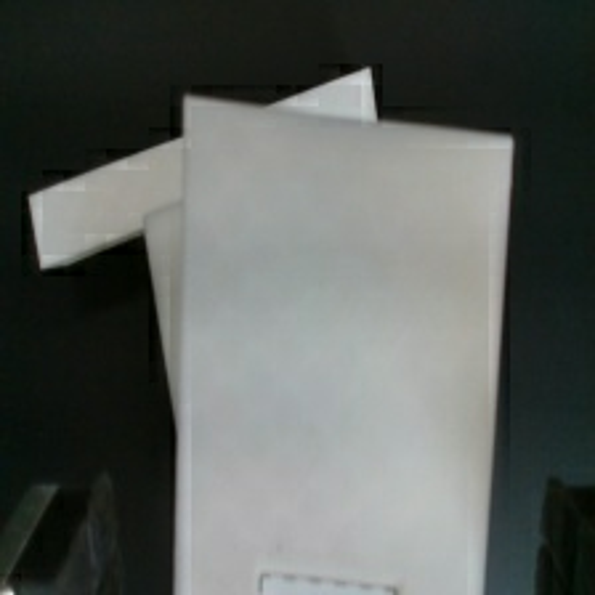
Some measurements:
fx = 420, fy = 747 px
How far is the point at pixel column 346, row 346 from me, looking through this camera, in cm? Roughly is fine.
Answer:
7
how much deeper in the frame is the spot at pixel column 54, row 168 than the spot at pixel column 460, row 280
Measure in cm. Roughly is fine.
Answer:
15
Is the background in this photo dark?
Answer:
Yes, it is dark.
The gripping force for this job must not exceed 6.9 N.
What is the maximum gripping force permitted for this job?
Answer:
6.9 N
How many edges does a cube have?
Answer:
A cube has twelve edges.
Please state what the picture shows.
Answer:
The picture shows a small pile of overlapping pale, flat-sided objects on a dark surface, viewed from between the parts of a gripper.
Which is closer to the camera if you compare the spot at pixel column 155, row 83 and the spot at pixel column 484, row 171?
Answer:
spot at pixel column 484, row 171
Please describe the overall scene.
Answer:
Several pale, flat-sided objects lie overlapping against a dark surface, with the largest one on top. Part of a small rectangular marking or label is visible on it at the bottom edge of the view. Dark gripper parts appear in the two lower corners.
Work out how much farther the spot at pixel column 19, row 479 lies from the camera than the spot at pixel column 288, row 320 does. Measure in cm. Roughly is fine.
Answer:
16
